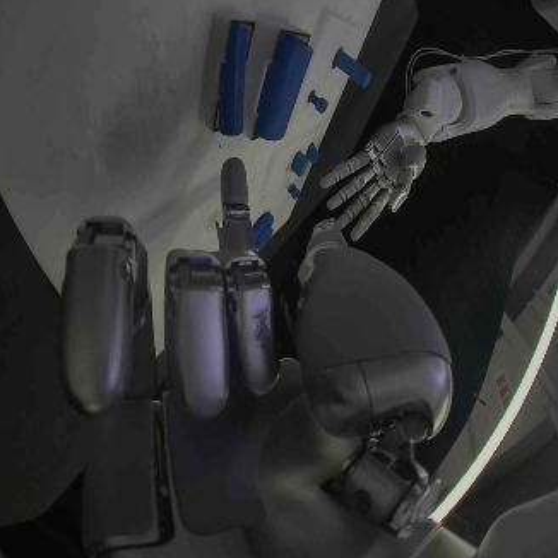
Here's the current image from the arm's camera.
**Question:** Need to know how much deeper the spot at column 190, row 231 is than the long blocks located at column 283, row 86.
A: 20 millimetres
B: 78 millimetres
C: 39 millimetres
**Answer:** B

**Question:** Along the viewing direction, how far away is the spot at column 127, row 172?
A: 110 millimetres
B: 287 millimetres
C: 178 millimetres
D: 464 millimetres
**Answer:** A

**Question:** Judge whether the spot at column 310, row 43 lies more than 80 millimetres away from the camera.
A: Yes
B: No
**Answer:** A

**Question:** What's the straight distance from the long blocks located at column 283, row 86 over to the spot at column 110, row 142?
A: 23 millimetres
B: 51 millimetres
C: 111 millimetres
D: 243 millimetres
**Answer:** C

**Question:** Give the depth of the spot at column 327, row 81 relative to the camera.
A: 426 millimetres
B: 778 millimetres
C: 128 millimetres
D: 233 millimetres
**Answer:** D

